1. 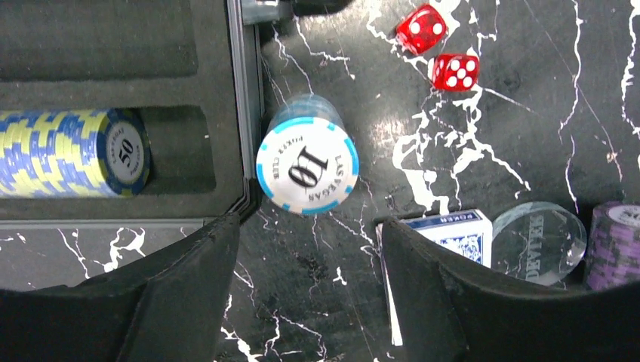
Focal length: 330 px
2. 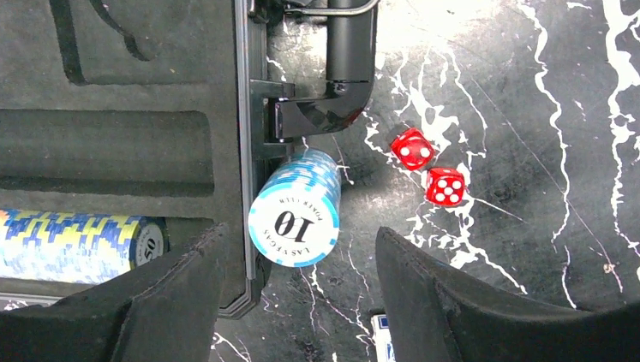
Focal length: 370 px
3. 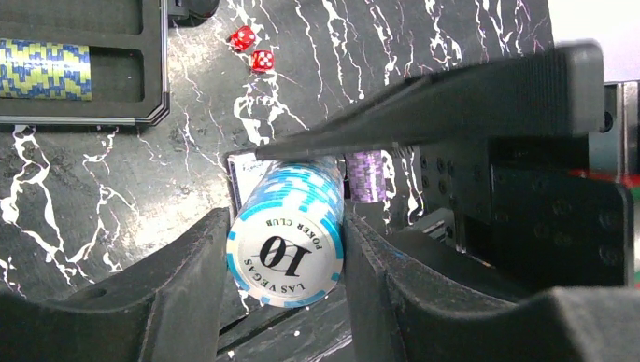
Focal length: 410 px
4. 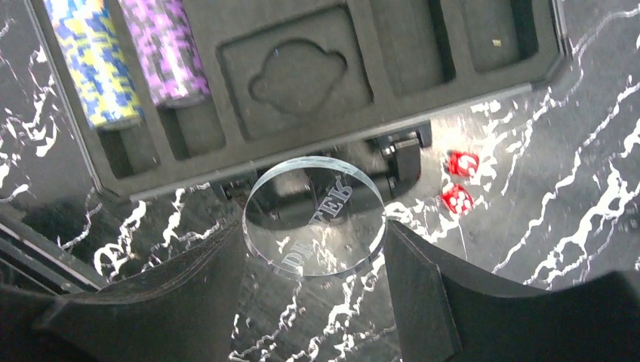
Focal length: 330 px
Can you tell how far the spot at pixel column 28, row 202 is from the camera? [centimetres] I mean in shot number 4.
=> 30.7 cm.
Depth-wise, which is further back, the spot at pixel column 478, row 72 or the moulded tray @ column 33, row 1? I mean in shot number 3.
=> The moulded tray @ column 33, row 1.
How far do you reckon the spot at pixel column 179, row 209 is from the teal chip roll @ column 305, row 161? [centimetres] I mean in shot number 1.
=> 6.8 cm.
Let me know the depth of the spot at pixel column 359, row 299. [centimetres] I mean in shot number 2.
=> 24.5 cm.
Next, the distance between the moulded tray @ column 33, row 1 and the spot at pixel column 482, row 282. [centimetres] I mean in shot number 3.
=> 33.9 cm.
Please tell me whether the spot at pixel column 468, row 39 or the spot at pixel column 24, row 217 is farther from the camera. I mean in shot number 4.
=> The spot at pixel column 24, row 217.
